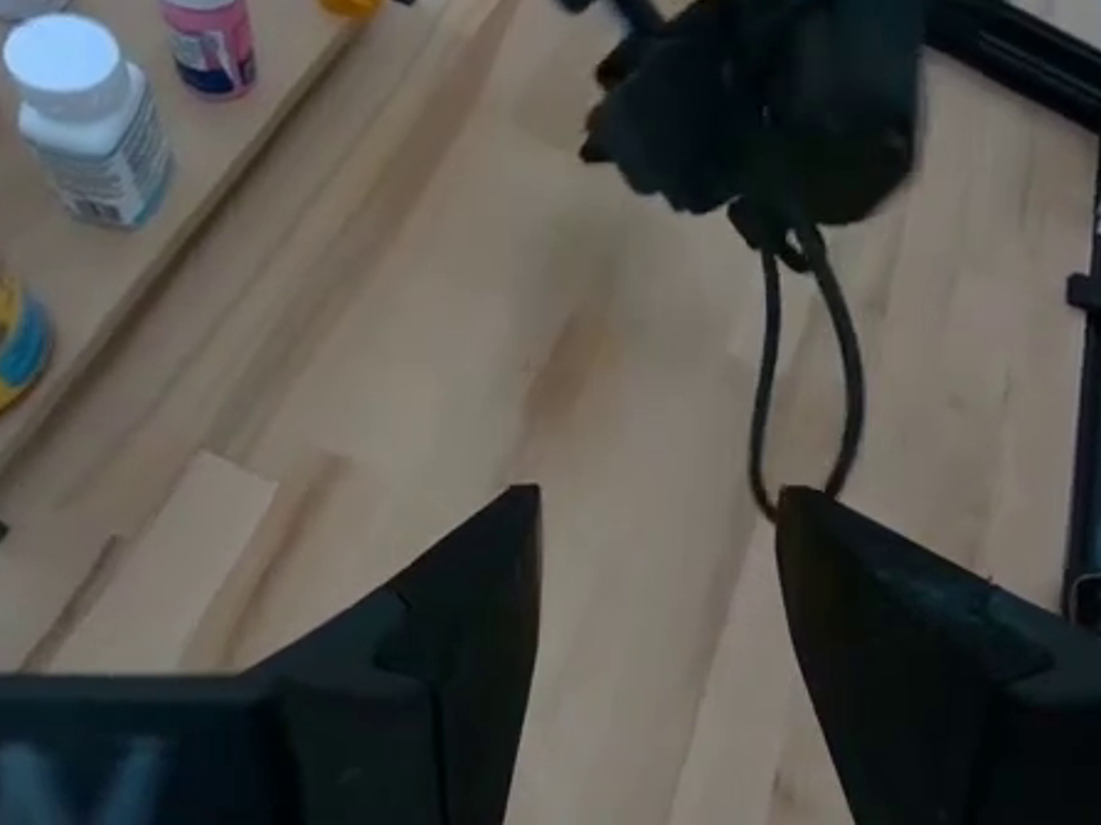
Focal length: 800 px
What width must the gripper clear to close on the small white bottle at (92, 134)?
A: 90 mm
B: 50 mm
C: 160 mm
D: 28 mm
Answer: B
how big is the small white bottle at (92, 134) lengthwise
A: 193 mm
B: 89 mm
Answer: B
